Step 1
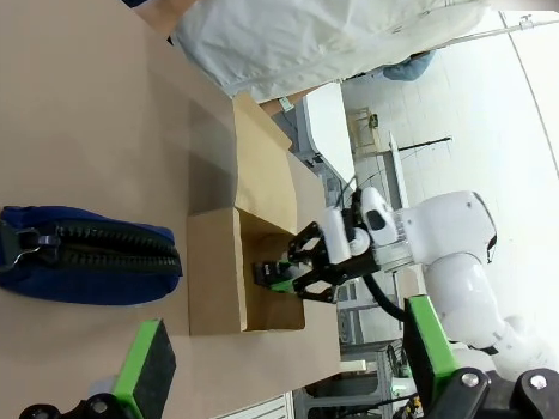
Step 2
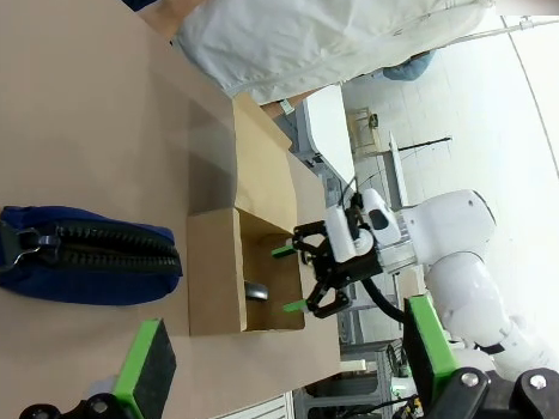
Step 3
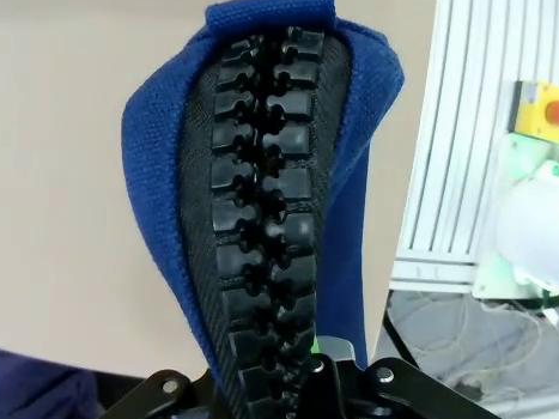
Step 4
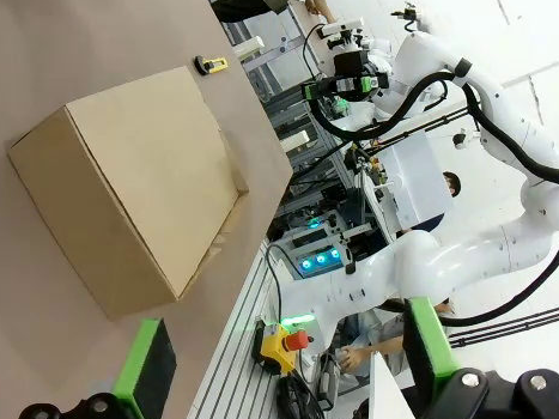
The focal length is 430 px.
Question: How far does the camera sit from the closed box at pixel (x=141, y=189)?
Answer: 13.8 in.

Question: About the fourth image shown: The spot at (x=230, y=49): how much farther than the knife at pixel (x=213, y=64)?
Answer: 6.3 in.

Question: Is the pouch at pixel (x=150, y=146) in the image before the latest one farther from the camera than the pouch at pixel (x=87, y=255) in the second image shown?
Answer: Nope.

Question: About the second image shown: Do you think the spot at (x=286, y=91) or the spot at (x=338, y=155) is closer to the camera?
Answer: The spot at (x=286, y=91).

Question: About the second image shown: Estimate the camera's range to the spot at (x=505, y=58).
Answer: 159.0 in.

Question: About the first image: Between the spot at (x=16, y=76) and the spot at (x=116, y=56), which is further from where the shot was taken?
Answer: The spot at (x=116, y=56).

